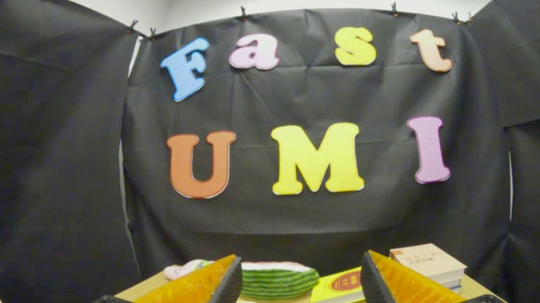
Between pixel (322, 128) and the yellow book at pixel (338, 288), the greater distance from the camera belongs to pixel (322, 128).
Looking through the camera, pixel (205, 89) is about 103.5 centimeters away.
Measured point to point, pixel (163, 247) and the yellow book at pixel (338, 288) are 81.0 centimeters apart.
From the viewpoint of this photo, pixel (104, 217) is 88.8 centimeters away.
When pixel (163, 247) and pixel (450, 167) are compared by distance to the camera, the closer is pixel (450, 167).
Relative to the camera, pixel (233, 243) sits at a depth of 90.8 centimeters.
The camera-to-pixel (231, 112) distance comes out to 100.1 centimeters.
